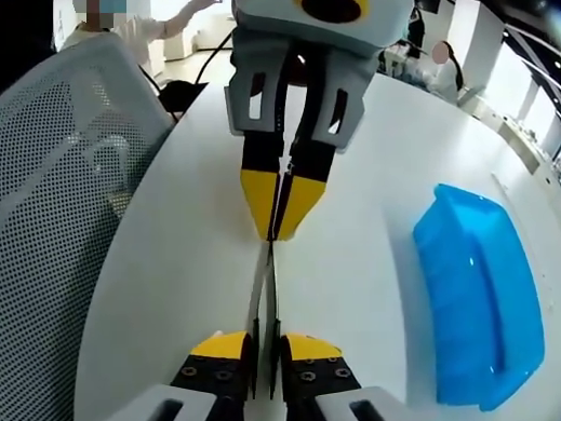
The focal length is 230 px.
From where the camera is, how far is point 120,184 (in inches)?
7.30

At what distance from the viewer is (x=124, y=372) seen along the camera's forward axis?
85mm

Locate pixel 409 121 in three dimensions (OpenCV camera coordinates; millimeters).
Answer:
(239, -170, 355)

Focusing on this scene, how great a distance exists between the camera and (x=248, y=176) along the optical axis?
124 mm

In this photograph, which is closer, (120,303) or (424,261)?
(120,303)

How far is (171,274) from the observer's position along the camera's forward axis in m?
0.133

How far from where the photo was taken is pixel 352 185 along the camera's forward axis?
20.9cm

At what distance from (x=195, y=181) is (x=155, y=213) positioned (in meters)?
0.045

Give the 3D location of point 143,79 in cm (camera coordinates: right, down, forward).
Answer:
(-15.2, -15.5, 19.5)

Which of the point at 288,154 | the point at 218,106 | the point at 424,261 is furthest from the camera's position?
the point at 218,106

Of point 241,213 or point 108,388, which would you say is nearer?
point 108,388

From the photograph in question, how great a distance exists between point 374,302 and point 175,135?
0.837 feet

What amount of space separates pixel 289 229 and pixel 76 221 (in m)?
0.176

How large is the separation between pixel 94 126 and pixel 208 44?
4568 millimetres

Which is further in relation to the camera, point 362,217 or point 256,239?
point 362,217

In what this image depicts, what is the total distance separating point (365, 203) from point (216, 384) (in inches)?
7.13

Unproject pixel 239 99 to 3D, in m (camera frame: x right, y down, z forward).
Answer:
(-0.021, -0.060, 0.112)

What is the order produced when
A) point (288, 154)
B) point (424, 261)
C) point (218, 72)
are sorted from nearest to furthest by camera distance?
point (424, 261)
point (288, 154)
point (218, 72)

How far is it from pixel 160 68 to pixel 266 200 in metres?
3.594

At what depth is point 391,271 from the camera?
154mm

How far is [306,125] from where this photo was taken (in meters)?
0.122

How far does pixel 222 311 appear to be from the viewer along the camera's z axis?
0.403ft

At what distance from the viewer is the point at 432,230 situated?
0.150m
